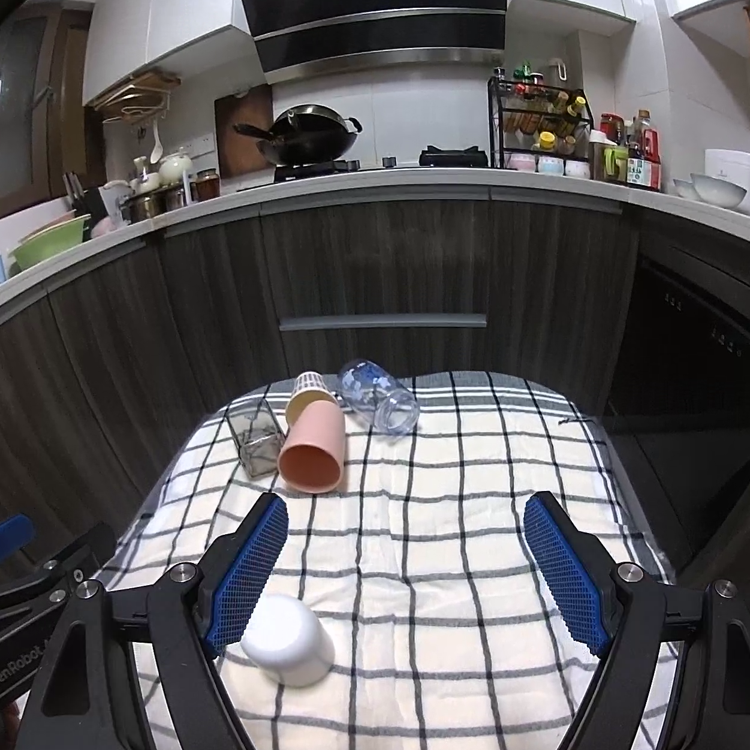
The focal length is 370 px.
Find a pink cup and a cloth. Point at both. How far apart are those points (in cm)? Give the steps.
Pink cup: pixel (311, 473), depth ≈ 41.7 cm
Cloth: pixel (458, 665), depth ≈ 24.1 cm
Gap across the image ≈ 19.9 cm
Depth gap = 41.7 − 24.1 = 17.6 cm
Total distance = √(gap across the image² + depth gap²) = √(19.9² + 17.6²) = 26.6 cm
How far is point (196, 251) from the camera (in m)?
0.899
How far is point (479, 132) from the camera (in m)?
1.121
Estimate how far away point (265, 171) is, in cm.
123.2
